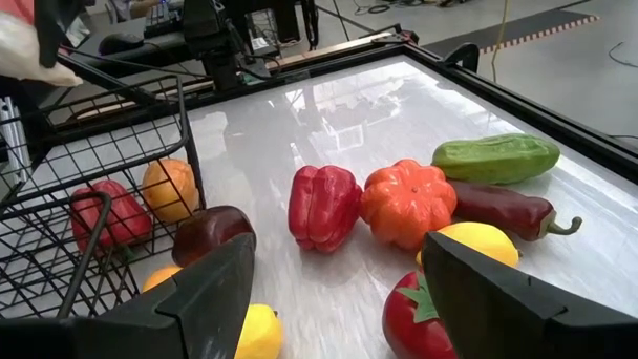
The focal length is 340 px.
Question: What is the forward (approach-axis) distance from the jaw tips to the red pepper at pixel (323, 205)?
A) 32.0 cm
B) 91.8 cm
C) 18.9 cm
D) 54.2 cm
Answer: C

Question: Does the end effector have to travel left to line up with the cucumber at pixel (496, 157)?
A) No
B) Yes
Answer: A

Question: What is the forward (approach-axis) distance from the jaw tips to the cucumber at pixel (496, 157)?
A) 3.2 cm
B) 23.8 cm
C) 6.3 cm
D) 12.2 cm
Answer: B

